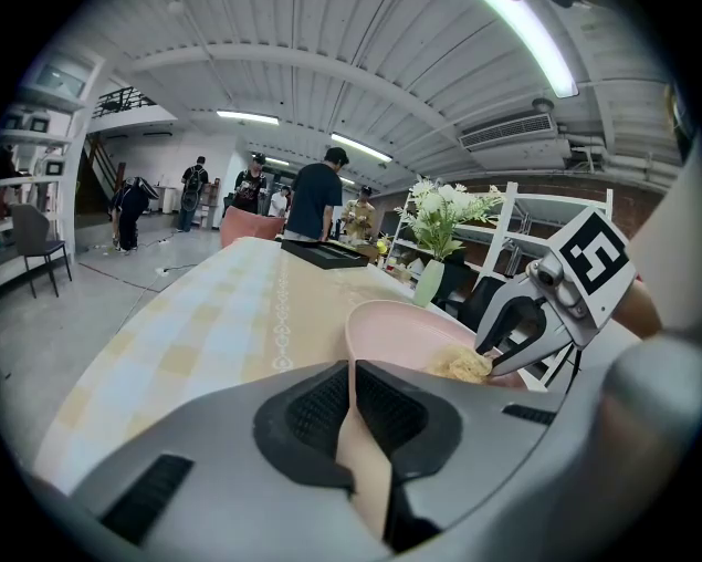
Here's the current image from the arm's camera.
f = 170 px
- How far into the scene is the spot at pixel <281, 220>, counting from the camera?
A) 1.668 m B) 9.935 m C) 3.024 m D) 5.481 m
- A
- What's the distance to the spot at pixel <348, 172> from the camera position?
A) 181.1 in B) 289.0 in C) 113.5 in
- A
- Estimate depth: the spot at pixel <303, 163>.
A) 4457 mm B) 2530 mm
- A
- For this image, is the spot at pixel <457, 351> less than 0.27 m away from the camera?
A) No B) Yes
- B
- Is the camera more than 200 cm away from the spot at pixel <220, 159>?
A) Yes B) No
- A
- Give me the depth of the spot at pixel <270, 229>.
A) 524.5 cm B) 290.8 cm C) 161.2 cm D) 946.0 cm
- C
